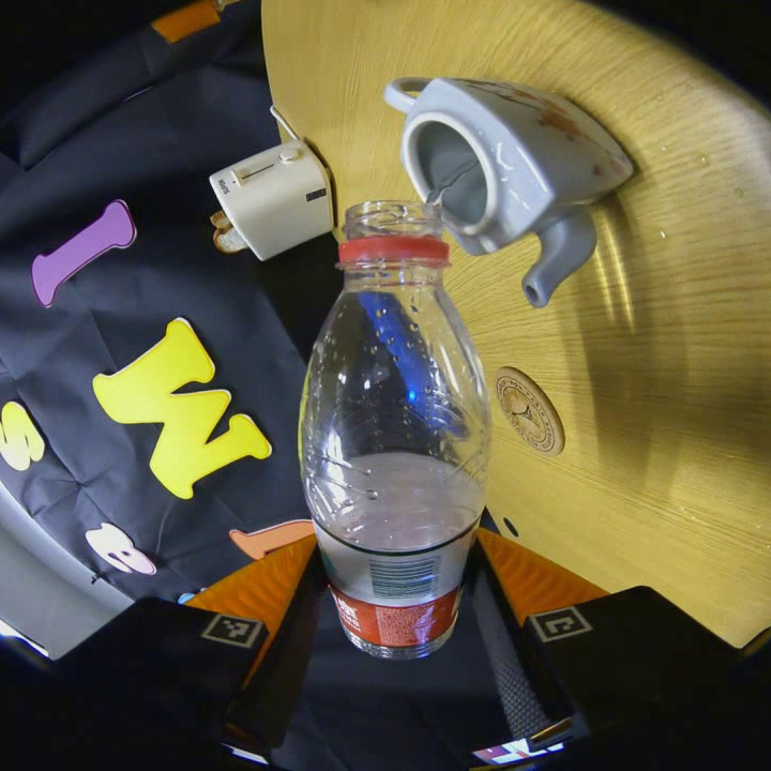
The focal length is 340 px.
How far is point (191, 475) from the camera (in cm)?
61.5
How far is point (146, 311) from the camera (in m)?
0.559
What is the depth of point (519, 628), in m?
0.063
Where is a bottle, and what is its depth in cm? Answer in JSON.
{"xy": [396, 428], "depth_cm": 8.4}
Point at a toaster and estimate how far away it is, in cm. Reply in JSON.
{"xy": [273, 198], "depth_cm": 33.4}
